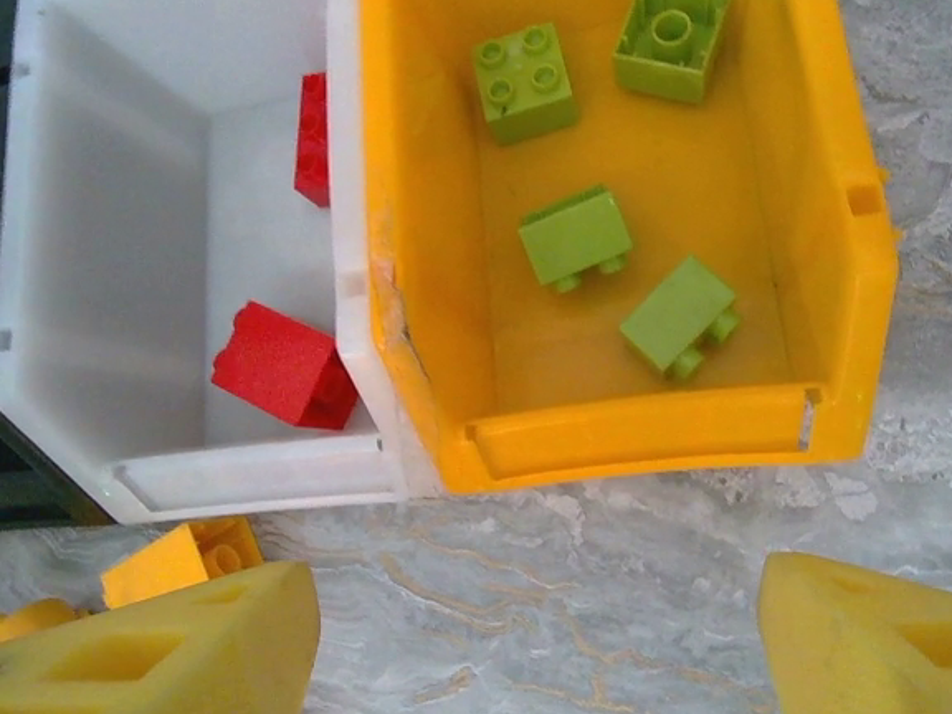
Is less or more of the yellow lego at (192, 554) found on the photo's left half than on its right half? More.
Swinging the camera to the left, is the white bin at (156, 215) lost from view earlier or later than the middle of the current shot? Later.
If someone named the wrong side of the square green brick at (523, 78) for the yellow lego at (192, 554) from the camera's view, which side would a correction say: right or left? Left.
